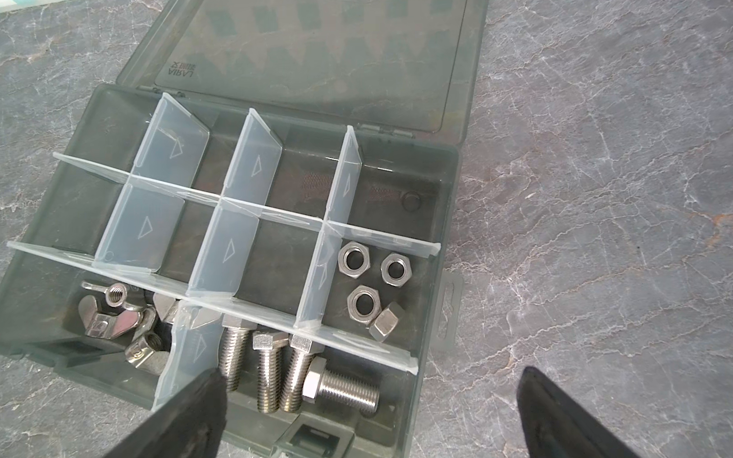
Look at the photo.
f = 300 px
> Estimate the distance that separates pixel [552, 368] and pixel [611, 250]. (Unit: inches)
Around 3.6 in, point to point.
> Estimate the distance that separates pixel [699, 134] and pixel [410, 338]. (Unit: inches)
Around 10.4 in, point to point.
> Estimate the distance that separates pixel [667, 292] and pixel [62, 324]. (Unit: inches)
Around 18.2 in, point to point.
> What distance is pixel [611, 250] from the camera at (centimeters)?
Its depth is about 21.7 cm.
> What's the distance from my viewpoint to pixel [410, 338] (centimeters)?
Looks like 21.7 cm.
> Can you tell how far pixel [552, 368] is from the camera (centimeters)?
Roughly 20.7 cm from the viewpoint.
